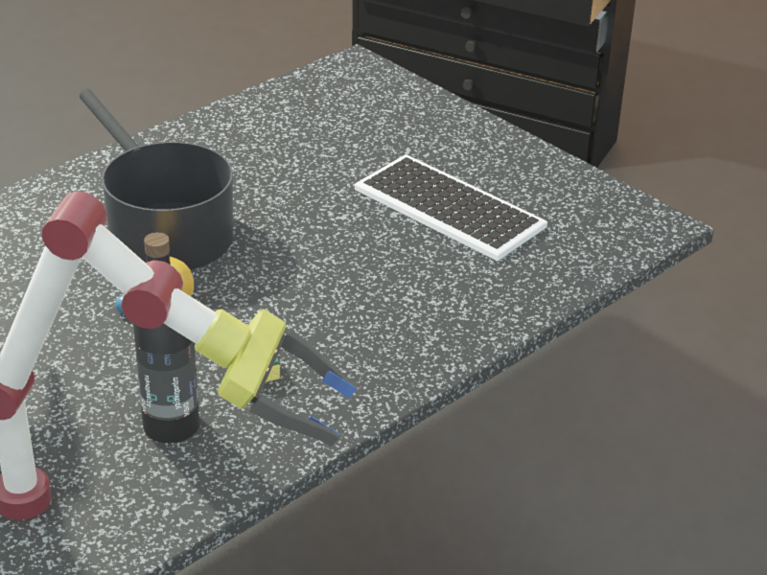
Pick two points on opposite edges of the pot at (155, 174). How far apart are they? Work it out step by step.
Physical size ≈ 19.5 cm
Opposite edges: (103, 186), (225, 160)
Size in the image = sqrt((225 - 103)^2 + (186 - 160)^2) = 125 px
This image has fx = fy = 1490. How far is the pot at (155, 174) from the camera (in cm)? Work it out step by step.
Distance from the camera = focal length * physical size / size in the image = 1490 * 19.5 / 125 = 232.4 cm
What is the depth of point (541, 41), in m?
3.549
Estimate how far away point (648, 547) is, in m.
2.693
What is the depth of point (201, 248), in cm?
228.1
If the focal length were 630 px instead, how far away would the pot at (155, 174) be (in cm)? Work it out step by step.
Distance from the camera = focal length * physical size / size in the image = 630 * 19.5 / 125 = 98.3 cm
